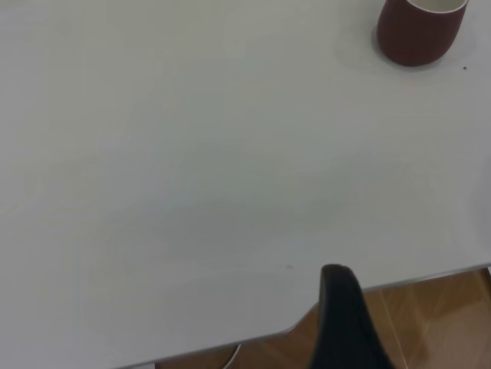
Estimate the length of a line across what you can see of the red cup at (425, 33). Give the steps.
True span ≈ 9.6 cm
Endpoints: (376, 33), (457, 33)
Apparent span = 457 - 376 = 81 px
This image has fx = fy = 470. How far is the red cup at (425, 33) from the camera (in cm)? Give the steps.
Depth = focal length * true span / apparent span = 470 * 9.6 / 81 = 55.7 cm
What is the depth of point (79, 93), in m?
0.579
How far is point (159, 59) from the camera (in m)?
0.602
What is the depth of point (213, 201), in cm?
51.8
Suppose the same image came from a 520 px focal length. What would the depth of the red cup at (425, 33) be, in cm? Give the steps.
Depth = focal length * true span / apparent span = 520 * 9.6 / 81 = 61.6 cm
